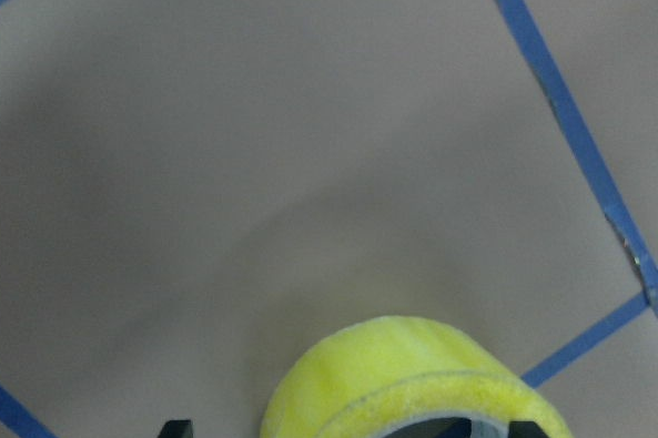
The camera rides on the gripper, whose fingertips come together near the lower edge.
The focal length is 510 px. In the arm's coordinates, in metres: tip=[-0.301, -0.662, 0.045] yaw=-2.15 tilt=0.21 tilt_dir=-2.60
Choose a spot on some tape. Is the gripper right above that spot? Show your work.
Tape: at (383, 375)
Going straight down, the gripper lands at: (344, 430)
Error right in the image: about 0.016 m
Error up in the image: about 0.013 m
Image right, in the arm's axes = (cos(yaw), sin(yaw)) = (cos(-2.15), sin(-2.15)) = (-0.547, -0.837)
Image up, in the arm's axes = (-sin(yaw), cos(yaw)) = (0.837, -0.547)
Move = error right * image right + error up * image up = 0.016 * (-0.547, -0.837) + 0.013 * (0.837, -0.547) = (0.002, -0.021) m
New position = tip + move = (-0.301, -0.662) + (0.002, -0.021) = (-0.299, -0.683) m
Distance to move = sqrt(0.002^2 + (-0.021)^2) = 0.021 m
Lined up (within 0.02 m)? 0.021 >= 0.02, so no
